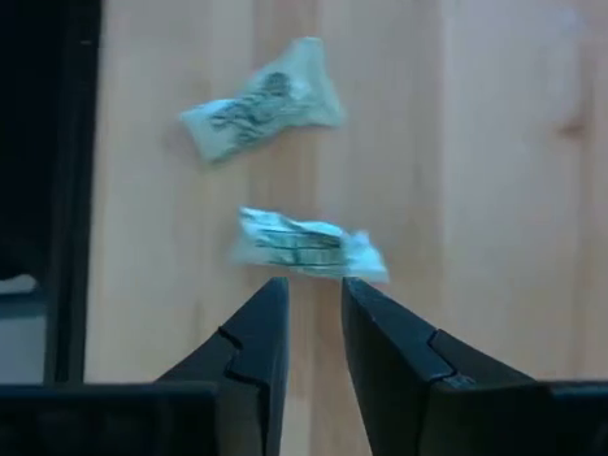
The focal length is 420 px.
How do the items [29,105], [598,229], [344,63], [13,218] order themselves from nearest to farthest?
[598,229], [344,63], [29,105], [13,218]

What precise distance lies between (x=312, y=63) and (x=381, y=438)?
0.12 metres

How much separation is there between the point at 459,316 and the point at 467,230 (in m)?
0.03

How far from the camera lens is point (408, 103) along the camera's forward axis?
0.498ft

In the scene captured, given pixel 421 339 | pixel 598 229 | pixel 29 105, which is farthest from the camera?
pixel 29 105

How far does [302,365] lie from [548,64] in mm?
133

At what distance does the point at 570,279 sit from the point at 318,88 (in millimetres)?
105

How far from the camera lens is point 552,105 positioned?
5.60 inches

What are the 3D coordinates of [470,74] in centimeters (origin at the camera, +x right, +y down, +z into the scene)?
(5.7, -5.3, 14.8)

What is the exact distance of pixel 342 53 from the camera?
158 millimetres

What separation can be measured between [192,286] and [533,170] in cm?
12.8

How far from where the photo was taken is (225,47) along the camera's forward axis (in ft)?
0.55

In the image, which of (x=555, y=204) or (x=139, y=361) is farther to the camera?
(x=139, y=361)

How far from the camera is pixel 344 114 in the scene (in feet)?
0.51

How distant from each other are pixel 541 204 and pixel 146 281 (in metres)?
0.15

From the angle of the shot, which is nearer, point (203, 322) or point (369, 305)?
point (369, 305)

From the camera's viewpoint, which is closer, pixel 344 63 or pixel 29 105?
pixel 344 63

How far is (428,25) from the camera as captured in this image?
0.15 m

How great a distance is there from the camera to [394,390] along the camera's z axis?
76 mm

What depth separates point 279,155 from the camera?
16.0 cm

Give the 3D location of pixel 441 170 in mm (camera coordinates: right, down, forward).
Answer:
(47, -20, 148)

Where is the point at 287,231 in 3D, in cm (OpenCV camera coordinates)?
(-0.6, 0.1, 14.9)

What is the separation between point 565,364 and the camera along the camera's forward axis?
136 mm
